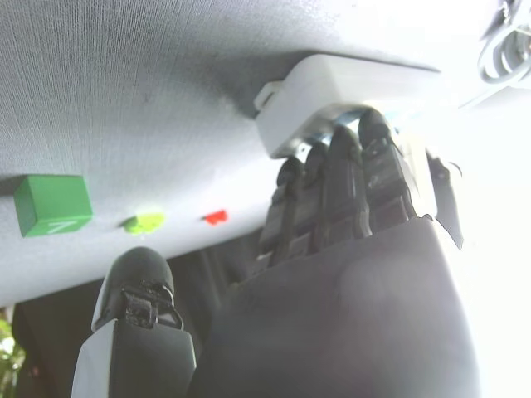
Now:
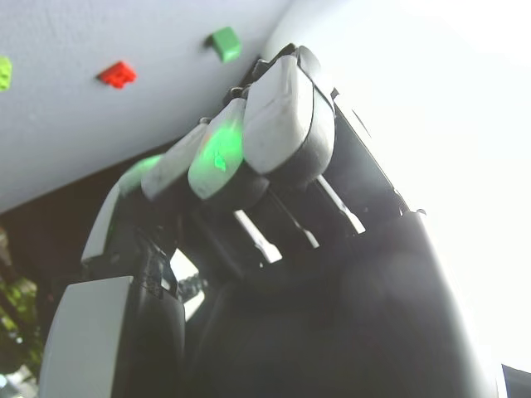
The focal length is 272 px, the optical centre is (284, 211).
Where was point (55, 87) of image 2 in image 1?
[172, 223]
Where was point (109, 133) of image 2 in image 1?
[178, 242]
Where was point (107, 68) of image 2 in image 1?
[212, 213]
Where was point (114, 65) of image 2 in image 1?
[218, 211]
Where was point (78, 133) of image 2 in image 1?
[159, 243]
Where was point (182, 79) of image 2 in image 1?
[251, 213]
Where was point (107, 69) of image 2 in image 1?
[212, 213]
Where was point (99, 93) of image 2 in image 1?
[194, 223]
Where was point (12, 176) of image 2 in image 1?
[90, 268]
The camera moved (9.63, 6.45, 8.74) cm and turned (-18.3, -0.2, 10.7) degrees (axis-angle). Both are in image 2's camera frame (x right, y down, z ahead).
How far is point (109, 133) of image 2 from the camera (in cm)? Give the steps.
In image 1: (178, 242)
Lens distortion: small
With the camera's turn undone = (178, 242) rotated by (18.3, 0.2, -10.7) degrees = (178, 174)
Disparity in x = 178 − 109 = 69 px
Pixels from centre = 178 − 284 = -106 px
Depth = (focal length × move right − pixels from centre × move ahead) ÷ disparity = (272 × 9.63 − (-106) × 8.74) ÷ 69 = (2619.36 − (-926.44)) ÷ 69 = 3545.8 ÷ 69 = 51.4 cm
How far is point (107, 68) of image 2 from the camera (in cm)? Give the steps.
In image 1: (212, 213)
Lens distortion: small
With the camera's turn undone = (212, 213) rotated by (18.3, 0.2, -10.7) degrees = (203, 138)
Disparity in x = 203 − 107 = 96 px
Pixels from centre = 203 − 284 = -81 px
Depth = (focal length × move right − pixels from centre × move ahead) ÷ disparity = (272 × 9.63 − (-81) × 8.74) ÷ 96 = (2619.36 − (-707.94)) ÷ 96 = 3327.3 ÷ 96 = 34.7 cm
